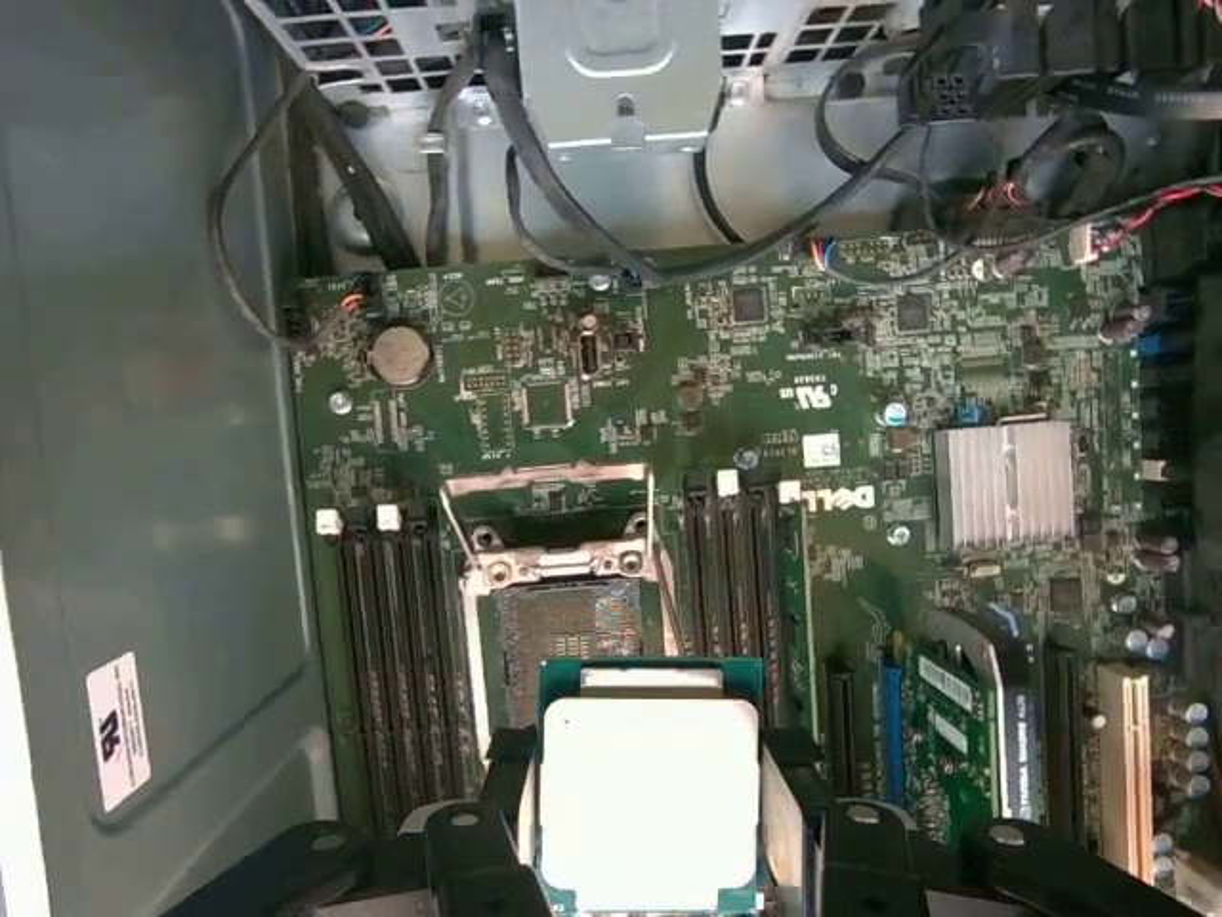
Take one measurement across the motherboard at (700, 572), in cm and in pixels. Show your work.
Actual span ≈ 31.3 cm
Endpoints: (314, 583), (1176, 559)
Span in the image = √((1176 − 314)² + (583 − 559)²) = 862 px
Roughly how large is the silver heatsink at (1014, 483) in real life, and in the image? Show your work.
Actual span ≈ 4.7 cm
Endpoints: (938, 490), (1071, 479)
Span in the image = √((1071 − 938)² + (490 − 479)²) = 133 px
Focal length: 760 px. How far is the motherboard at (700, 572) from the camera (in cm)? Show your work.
Depth = focal length × actual span / span in the image = 760 × 31.3 / 862 = 27.6 cm
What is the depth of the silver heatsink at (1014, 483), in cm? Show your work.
Depth = focal length × actual span / span in the image = 760 × 4.7 / 133 = 26.9 cm
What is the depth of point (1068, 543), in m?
0.278
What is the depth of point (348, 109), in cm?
27.3
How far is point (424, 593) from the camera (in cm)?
27.3
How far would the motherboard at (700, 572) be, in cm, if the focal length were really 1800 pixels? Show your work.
Depth = focal length × actual span / span in the image = 1800 × 31.3 / 862 = 65.4 cm
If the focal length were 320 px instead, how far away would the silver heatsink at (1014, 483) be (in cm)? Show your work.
Depth = focal length × actual span / span in the image = 320 × 4.7 / 133 = 11.3 cm
